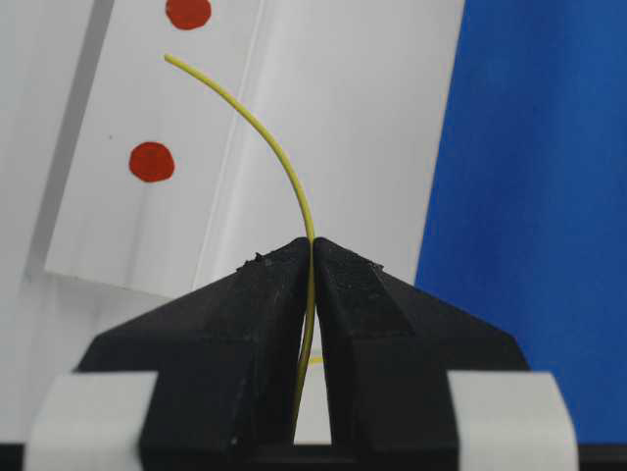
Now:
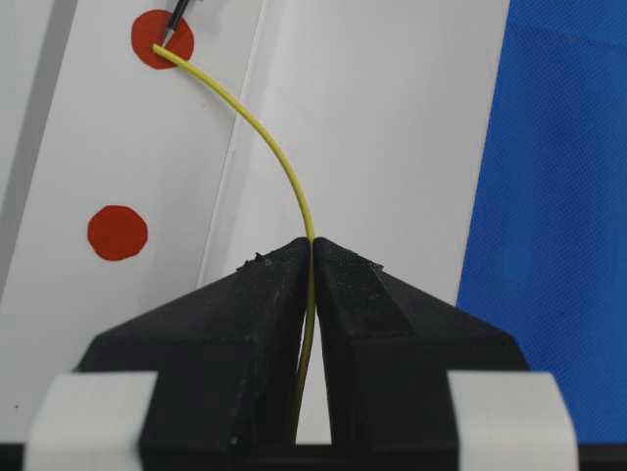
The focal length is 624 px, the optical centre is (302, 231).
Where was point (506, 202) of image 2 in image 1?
[485, 21]
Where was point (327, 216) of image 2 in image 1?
[345, 21]
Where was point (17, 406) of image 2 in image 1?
[110, 139]
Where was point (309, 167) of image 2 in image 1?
out of view
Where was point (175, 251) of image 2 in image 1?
[231, 26]
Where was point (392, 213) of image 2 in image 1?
[395, 21]
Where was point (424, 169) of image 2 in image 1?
out of view
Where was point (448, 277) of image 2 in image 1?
[439, 73]
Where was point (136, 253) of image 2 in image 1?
[202, 26]
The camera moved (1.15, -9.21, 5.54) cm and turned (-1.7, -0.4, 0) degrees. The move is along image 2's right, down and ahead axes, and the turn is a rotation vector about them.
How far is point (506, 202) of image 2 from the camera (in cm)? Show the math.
Match in image 1: (485, 21)
Lens distortion: small
Corrected for the turn = (485, 21) rotated by (1.7, 0.4, 0) degrees = (492, 0)
Disparity in y = 0 - 202 = -202 px
Pixels from centre = 0 - 231 = -231 px
Depth = (focal length * move down - pixels from centre * move ahead) / disparity = (624 * (-9.21) - (-231) * 5.54) / (-202) = (-5747.04 - (-1279.74)) / (-202) = -4467.3 / (-202) = 22.1 cm
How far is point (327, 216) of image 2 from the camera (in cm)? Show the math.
Match in image 1: (345, 21)
Lens distortion: small
Corrected for the turn = (345, 21) rotated by (1.7, 0.4, 0) degrees = (350, 0)
Disparity in y = 0 - 216 = -216 px
Pixels from centre = 0 - 231 = -231 px
Depth = (focal length * move down - pixels from centre * move ahead) / disparity = (624 * (-9.21) - (-231) * 5.54) / (-216) = (-5747.04 - (-1279.74)) / (-216) = -4467.3 / (-216) = 20.7 cm
